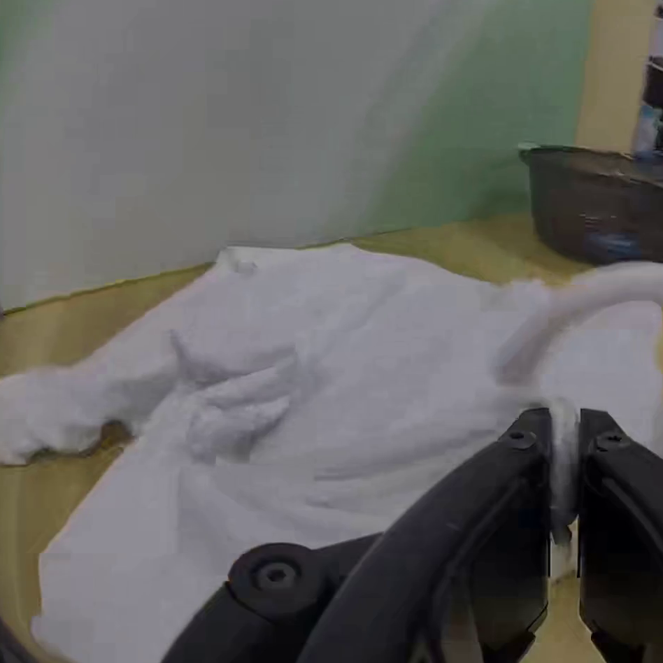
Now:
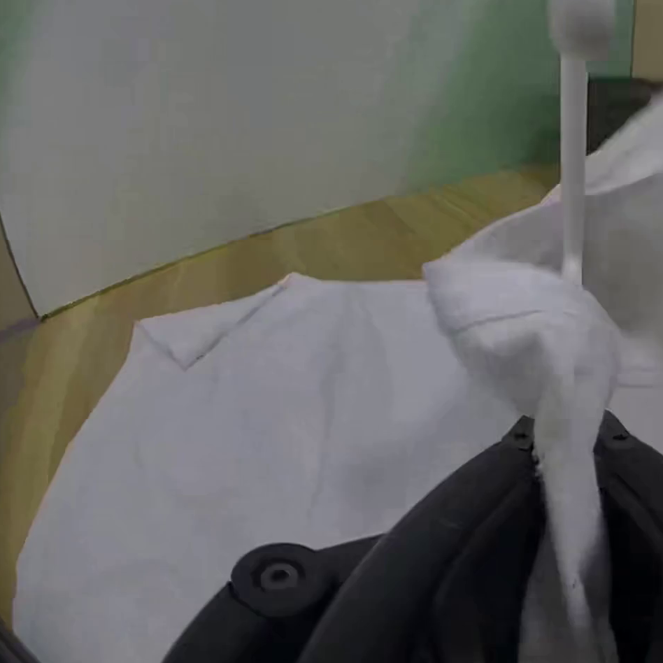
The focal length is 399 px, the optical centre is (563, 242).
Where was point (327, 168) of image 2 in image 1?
[296, 205]
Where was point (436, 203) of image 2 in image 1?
[393, 247]
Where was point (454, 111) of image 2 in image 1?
[415, 164]
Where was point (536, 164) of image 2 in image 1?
[483, 220]
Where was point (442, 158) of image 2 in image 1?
[400, 206]
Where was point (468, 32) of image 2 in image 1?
[435, 93]
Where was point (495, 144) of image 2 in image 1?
[448, 197]
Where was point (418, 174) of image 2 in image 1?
[377, 219]
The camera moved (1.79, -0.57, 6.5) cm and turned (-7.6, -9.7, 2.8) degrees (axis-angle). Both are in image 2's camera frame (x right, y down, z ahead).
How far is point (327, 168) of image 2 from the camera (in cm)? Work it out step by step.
Match in image 1: (296, 205)
Lens distortion: too large to triangulate
Depth ≈ 47.2 cm
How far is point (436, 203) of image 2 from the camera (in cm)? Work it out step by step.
Match in image 1: (393, 247)
Lens distortion: too large to triangulate
Depth ≈ 52.4 cm
